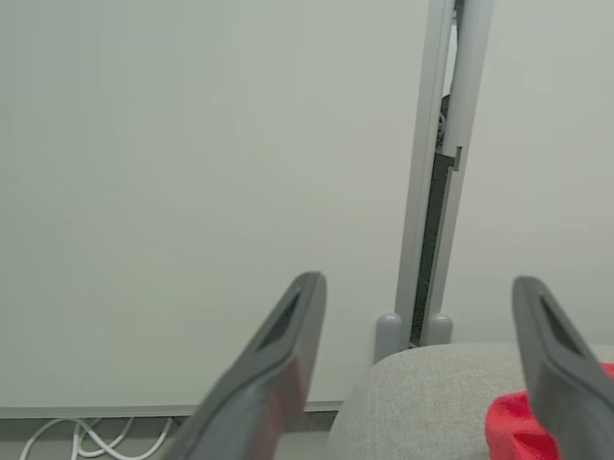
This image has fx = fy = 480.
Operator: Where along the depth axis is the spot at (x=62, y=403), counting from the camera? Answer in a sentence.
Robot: I'd say 31 inches.
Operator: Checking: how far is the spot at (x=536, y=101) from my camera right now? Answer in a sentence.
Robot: It's roughly 24 inches from the lens.
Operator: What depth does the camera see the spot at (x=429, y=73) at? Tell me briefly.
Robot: 24 inches or so.
